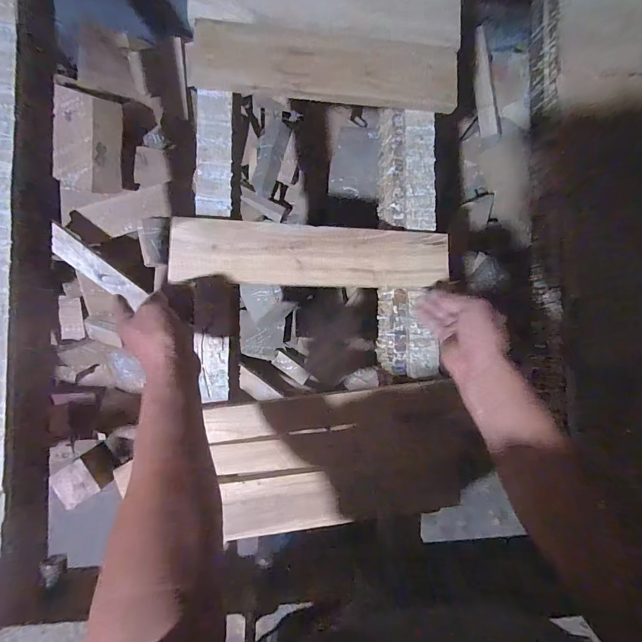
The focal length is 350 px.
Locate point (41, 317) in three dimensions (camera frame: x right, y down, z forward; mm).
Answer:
(-477, -6, 592)

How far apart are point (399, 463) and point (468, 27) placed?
3.351 feet

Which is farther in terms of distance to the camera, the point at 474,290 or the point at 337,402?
the point at 474,290

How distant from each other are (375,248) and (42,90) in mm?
595

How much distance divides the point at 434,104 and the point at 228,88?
1.062 feet

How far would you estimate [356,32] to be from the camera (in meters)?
0.534

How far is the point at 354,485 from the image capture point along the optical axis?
59.3 centimetres

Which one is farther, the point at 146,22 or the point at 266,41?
the point at 146,22

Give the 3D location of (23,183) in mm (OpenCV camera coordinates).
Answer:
(-453, -210, 528)

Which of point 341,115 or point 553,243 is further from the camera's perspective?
point 341,115

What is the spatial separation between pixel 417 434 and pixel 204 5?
747 mm

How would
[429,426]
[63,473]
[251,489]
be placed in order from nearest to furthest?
[251,489], [429,426], [63,473]

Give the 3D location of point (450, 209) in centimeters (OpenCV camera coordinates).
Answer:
(40.6, -34.9, 108.7)

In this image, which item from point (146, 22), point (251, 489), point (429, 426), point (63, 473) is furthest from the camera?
point (63, 473)

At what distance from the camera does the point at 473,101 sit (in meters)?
0.925

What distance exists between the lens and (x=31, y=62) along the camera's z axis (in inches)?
21.01

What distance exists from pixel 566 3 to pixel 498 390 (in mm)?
699

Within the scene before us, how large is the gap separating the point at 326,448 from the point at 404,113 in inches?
22.66

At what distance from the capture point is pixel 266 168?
1.018 m

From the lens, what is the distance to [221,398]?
20.52 inches

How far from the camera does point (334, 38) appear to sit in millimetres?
532

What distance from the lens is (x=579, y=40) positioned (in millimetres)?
586

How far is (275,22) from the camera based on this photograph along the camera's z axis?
0.522m
